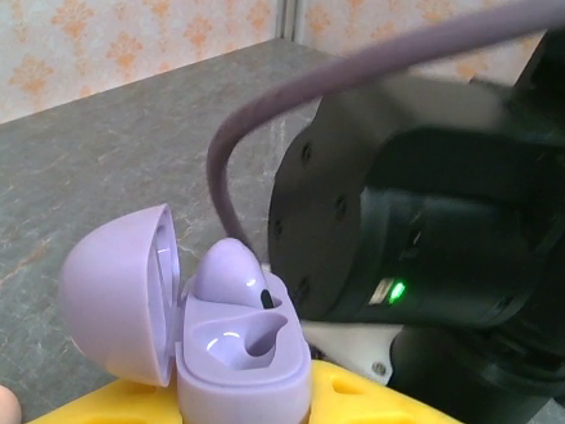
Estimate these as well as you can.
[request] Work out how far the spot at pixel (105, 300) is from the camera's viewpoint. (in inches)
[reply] 2.6 in.
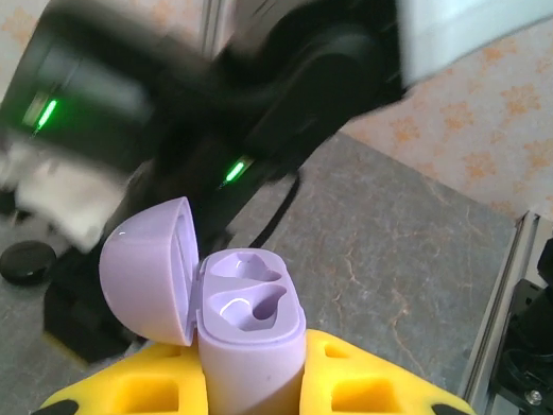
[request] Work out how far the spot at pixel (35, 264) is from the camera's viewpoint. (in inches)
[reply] 14.6 in.
